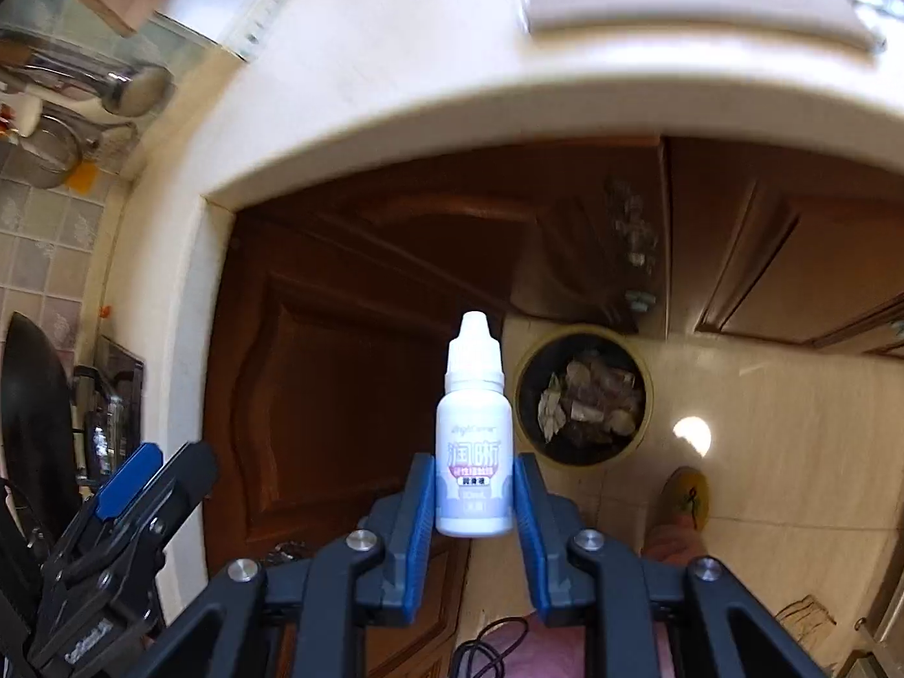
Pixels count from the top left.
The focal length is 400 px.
Would the gripper, opening to 1 cm, be wide enough for the small white dropper bottle? (yes/no) No.
compared to the round trash bin at 582,398, is the small white dropper bottle closer to or farther from the camera? Closer.
